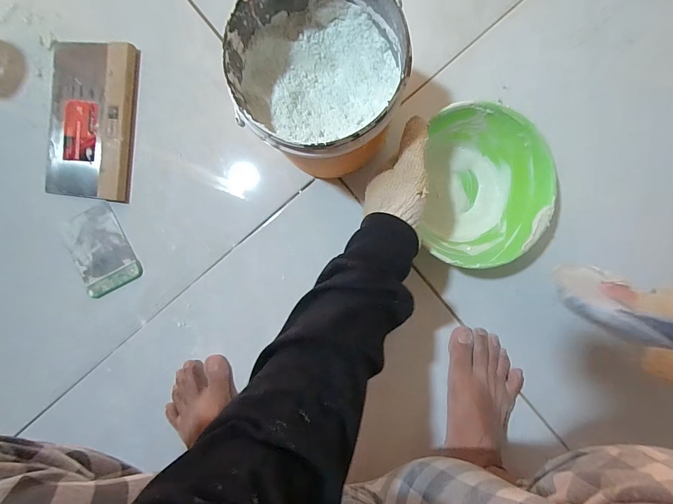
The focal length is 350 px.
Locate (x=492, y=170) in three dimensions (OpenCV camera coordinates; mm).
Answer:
(183, -96, 409)

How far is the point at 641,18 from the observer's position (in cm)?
40.4

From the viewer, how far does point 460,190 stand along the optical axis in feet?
1.369

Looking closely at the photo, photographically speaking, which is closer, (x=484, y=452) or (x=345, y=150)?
(x=345, y=150)

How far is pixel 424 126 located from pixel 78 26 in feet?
1.501

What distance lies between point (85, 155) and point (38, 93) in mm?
102

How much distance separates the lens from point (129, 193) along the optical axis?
1.518 feet

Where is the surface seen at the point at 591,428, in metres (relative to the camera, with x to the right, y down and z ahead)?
(0.304, 0.210, 0.414)

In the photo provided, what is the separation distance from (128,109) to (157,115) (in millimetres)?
36

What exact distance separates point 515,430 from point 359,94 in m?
0.444

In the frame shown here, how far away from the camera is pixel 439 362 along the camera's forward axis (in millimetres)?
437

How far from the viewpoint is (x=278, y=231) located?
17.76 inches

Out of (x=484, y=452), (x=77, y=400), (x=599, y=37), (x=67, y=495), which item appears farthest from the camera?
(x=77, y=400)

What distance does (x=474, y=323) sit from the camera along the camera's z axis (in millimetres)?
435

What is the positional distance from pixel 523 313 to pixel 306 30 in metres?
0.407

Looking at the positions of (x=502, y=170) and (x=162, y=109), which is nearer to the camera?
(x=502, y=170)

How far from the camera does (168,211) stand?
18.09 inches

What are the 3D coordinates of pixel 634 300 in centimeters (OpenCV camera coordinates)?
(28.0, 4.6, 32.7)

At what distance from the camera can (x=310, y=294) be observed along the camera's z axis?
0.305 m

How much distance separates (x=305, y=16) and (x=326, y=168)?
0.158m

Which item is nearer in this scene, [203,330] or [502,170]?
[502,170]

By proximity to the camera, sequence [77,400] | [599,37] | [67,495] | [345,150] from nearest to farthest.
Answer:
[67,495] → [345,150] → [599,37] → [77,400]

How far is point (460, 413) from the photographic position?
397 millimetres
